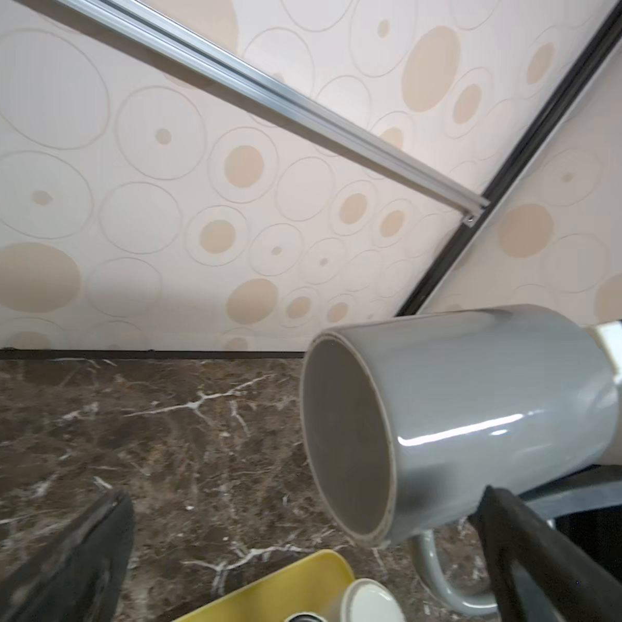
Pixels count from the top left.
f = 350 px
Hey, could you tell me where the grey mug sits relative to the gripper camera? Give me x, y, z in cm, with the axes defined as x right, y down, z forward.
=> (4.4, 2.8, 11.0)
